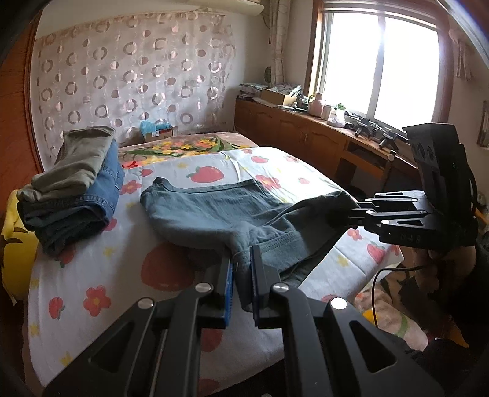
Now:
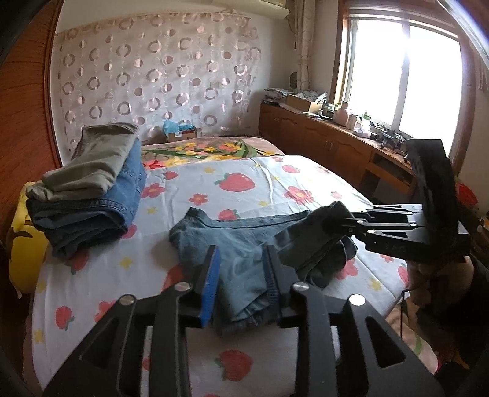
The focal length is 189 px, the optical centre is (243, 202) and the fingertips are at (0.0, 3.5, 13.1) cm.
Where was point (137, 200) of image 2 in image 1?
[116, 196]
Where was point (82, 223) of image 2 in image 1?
[68, 218]
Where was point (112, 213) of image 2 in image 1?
[95, 207]
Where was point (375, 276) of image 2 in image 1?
[342, 253]
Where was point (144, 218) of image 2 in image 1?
[123, 212]
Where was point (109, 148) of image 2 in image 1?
[89, 150]
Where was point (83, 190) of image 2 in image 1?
[68, 188]
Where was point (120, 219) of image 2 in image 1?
[101, 211]
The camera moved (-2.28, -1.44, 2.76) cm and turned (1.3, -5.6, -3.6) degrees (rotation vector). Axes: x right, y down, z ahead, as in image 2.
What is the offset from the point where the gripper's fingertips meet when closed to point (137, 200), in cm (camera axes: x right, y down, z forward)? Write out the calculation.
Same point in image 1: (116, 196)
Lens distortion: too large to triangulate
Estimated depth ≈ 28.5 cm
Right of the camera ≈ -18.1 cm
Down from the camera ≈ -0.4 cm
From the fingertips = (right, down, depth) − fingertips = (-18.1, -0.4, 28.5) − (0.0, 3.5, 13.1) = (-18.1, -3.9, 15.4) cm
Would the fingertips close on that exact spot? no
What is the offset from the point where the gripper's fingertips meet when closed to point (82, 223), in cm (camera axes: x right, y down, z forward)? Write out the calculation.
Same point in image 1: (68, 218)
Lens distortion: too large to triangulate
Estimated depth ≈ 17.7 cm
Right of the camera ≈ -21.0 cm
Down from the camera ≈ 2.7 cm
From the fingertips = (right, down, depth) − fingertips = (-21.0, 2.7, 17.7) − (0.0, 3.5, 13.1) = (-21.0, -0.8, 4.6) cm
Would the fingertips close on that exact spot? no
